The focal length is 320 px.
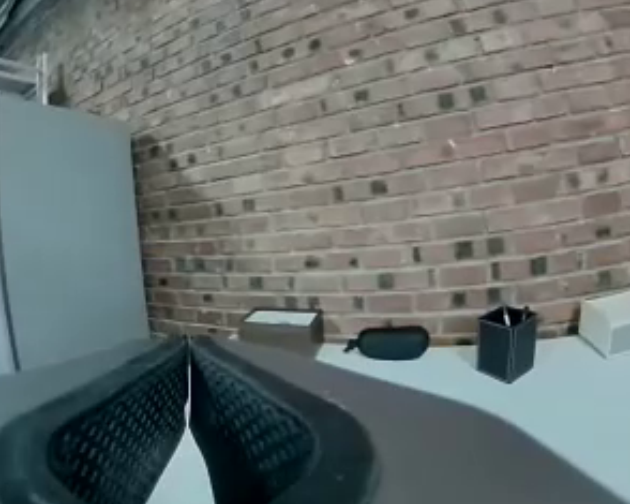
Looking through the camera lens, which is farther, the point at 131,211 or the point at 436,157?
the point at 131,211

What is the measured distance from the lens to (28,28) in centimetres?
106.7

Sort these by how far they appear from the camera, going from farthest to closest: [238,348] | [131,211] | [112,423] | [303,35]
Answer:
1. [131,211]
2. [303,35]
3. [238,348]
4. [112,423]

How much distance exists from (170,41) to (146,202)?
0.600m

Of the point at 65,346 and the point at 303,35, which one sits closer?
the point at 65,346

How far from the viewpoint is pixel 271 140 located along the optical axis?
886 mm

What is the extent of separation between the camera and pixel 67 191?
688 mm

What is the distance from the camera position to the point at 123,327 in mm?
909

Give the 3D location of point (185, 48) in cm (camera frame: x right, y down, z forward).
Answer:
(-39.6, -68.5, 88.7)

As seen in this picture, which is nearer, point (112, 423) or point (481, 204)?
point (112, 423)

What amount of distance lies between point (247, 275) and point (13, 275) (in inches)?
25.54

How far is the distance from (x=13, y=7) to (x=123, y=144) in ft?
5.616

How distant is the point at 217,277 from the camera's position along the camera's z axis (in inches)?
39.68

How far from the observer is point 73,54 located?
100.9 centimetres

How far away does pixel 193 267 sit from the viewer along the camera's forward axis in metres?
1.025

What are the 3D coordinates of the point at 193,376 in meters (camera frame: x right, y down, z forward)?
(-0.039, 0.045, 0.108)

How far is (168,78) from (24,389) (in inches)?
45.33

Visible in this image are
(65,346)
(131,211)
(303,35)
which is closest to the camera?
(65,346)

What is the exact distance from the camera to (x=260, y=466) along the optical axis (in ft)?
0.276

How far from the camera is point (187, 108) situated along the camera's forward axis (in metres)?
0.926

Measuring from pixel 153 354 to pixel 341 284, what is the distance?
2.723 ft

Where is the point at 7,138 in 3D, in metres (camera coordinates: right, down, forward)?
(-0.710, -0.247, 0.496)

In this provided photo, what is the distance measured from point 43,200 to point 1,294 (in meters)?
0.267
